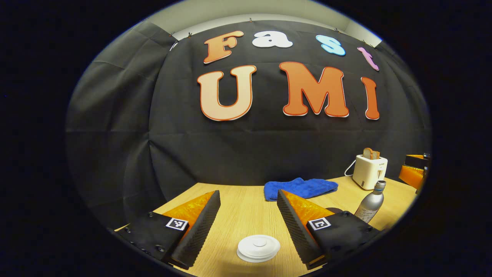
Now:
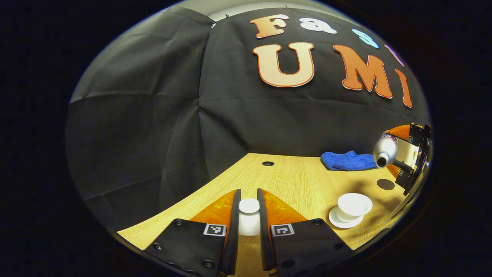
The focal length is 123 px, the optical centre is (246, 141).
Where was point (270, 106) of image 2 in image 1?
[210, 139]
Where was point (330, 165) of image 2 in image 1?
[268, 196]
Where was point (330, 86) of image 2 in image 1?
[269, 115]
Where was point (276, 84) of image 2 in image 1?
[215, 117]
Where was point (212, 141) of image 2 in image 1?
[162, 171]
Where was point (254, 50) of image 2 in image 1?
[198, 79]
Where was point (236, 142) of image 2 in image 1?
[184, 173]
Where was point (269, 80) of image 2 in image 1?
[208, 114]
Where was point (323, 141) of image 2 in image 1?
[265, 171]
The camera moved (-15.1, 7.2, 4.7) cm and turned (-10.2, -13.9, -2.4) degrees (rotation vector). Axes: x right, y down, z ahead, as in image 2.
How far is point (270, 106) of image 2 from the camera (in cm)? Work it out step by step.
Same point in image 1: (210, 139)
Lens distortion: too large to triangulate
Depth by eye: about 57.3 cm
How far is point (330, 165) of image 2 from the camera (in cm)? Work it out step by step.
Same point in image 1: (268, 196)
Lens distortion: too large to triangulate
Depth by eye: about 41.4 cm
